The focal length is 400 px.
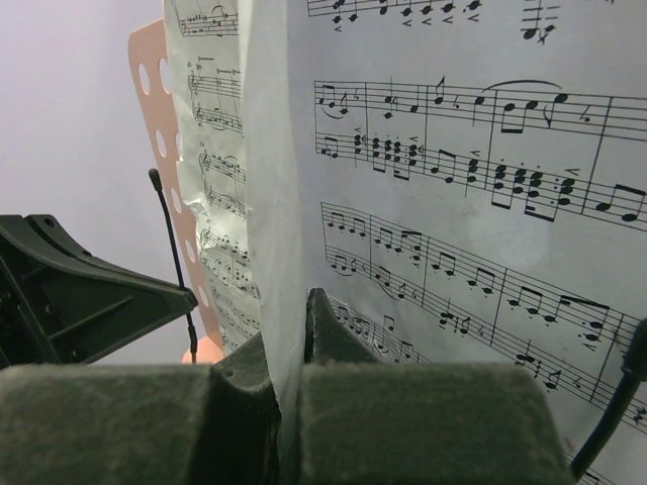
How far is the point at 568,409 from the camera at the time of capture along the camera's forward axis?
0.093 metres

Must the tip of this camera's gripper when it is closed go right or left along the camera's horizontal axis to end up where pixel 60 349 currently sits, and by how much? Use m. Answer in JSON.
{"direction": "left", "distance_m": 0.147}

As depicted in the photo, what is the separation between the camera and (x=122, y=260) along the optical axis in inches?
23.66

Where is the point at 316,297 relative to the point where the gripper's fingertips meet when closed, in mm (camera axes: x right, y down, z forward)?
(3, -2, -17)

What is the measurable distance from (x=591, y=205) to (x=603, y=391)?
0.041m

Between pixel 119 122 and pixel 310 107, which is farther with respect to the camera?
pixel 119 122

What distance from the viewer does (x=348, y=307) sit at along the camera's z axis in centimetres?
15.4

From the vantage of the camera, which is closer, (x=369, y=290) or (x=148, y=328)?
(x=369, y=290)

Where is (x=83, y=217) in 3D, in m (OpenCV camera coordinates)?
(-0.346, -0.039, 0.558)

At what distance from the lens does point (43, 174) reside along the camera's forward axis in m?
0.517

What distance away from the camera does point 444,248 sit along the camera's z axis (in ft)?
0.356

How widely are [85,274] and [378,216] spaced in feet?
0.620

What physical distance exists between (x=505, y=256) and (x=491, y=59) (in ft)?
0.145

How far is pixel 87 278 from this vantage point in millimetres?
233

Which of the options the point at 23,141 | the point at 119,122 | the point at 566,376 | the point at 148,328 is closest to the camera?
the point at 566,376

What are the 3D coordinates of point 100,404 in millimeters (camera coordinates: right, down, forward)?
(-18, 13, 31)

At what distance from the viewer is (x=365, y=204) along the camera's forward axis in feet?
0.419

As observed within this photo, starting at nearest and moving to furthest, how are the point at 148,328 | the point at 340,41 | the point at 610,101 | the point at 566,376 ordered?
the point at 610,101
the point at 566,376
the point at 340,41
the point at 148,328

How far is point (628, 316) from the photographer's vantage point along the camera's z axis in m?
0.076

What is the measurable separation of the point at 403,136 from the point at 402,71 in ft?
0.054

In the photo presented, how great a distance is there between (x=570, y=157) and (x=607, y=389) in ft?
0.165

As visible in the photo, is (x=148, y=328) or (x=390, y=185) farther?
(x=148, y=328)

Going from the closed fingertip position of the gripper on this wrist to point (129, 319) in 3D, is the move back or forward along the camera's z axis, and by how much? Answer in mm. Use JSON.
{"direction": "forward", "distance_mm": 87}

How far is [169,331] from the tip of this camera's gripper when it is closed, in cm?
60.2

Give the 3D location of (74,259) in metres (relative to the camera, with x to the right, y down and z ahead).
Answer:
(-0.157, 0.009, 0.244)

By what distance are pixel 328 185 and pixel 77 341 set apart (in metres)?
0.193

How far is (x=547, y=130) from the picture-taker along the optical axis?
0.258 ft
